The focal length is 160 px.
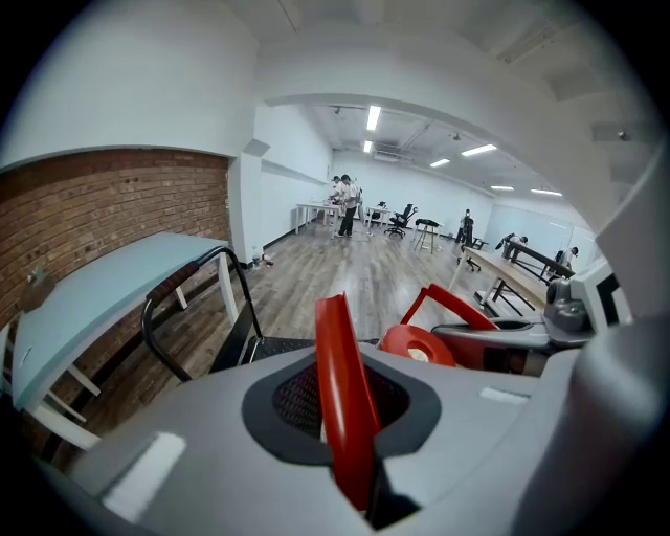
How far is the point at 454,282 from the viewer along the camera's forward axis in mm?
1677

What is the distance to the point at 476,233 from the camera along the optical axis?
5.562 meters

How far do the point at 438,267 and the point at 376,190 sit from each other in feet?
14.212

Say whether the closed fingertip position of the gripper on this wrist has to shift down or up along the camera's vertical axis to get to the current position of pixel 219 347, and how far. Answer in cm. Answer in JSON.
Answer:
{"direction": "down", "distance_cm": 52.4}

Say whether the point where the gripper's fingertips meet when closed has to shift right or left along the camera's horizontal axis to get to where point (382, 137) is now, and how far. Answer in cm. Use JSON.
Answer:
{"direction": "right", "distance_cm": 172.3}

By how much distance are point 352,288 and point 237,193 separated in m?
1.764

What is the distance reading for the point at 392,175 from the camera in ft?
18.061

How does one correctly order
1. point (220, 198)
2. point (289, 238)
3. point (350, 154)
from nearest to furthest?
point (220, 198), point (289, 238), point (350, 154)

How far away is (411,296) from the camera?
1829mm

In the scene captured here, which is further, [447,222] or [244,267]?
[447,222]

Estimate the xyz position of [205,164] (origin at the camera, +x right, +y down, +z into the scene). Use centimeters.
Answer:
(-124.5, -101.7, 113.6)

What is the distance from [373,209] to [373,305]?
463.6 centimetres

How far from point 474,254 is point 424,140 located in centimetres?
488.8

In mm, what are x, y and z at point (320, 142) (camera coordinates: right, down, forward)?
(-347, -3846, 4092)

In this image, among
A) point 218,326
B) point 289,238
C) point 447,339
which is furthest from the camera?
point 289,238

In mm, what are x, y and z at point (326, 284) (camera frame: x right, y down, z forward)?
(-74, 198, 1888)

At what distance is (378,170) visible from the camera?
5.531m

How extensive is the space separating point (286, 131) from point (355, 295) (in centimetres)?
295.1

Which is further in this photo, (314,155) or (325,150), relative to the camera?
(325,150)

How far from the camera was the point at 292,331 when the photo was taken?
3.919ft

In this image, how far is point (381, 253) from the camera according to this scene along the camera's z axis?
10.257 feet

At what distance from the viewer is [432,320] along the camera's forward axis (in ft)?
4.751

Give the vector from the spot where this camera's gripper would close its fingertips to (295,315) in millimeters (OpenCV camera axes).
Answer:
(-334, 374, 1246)

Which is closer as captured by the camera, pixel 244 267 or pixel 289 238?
pixel 244 267

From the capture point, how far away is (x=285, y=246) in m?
2.867

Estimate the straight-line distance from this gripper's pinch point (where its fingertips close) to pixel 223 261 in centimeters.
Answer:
97.2

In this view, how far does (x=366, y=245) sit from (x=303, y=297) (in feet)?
7.790
